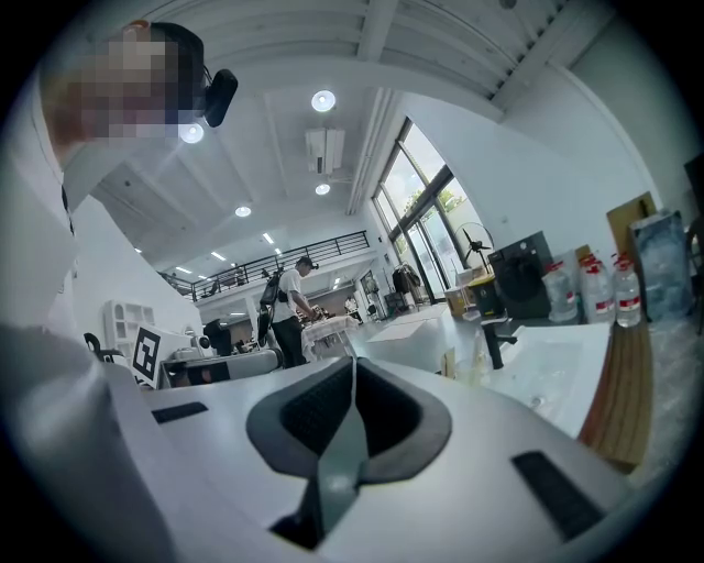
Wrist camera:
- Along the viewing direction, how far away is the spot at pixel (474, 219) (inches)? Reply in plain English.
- Relative to the camera, the spot at pixel (474, 219) sits at a depth of 101.4 in.
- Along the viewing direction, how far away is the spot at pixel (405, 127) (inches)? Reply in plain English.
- Relative to the camera, the spot at pixel (405, 127) sits at a depth of 125.2 in.
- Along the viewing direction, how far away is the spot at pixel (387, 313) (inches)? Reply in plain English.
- Relative to the camera, the spot at pixel (387, 313) sits at a depth of 230.7 in.
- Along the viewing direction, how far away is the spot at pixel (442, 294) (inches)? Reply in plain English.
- Relative to the camera, the spot at pixel (442, 294) sits at a depth of 163.4 in.
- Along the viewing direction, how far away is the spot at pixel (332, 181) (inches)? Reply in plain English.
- Relative to the camera, the spot at pixel (332, 181) sits at a depth of 211.7 in.
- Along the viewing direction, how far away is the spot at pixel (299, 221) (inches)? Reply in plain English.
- Relative to the camera, the spot at pixel (299, 221) sits at a depth of 263.6 in.
